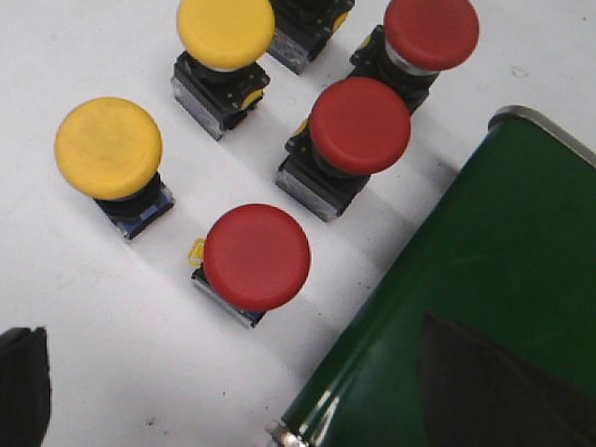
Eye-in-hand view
Am I right that the yellow button at pixel (x=109, y=145) is wider than 9 cm? Answer yes or no. no
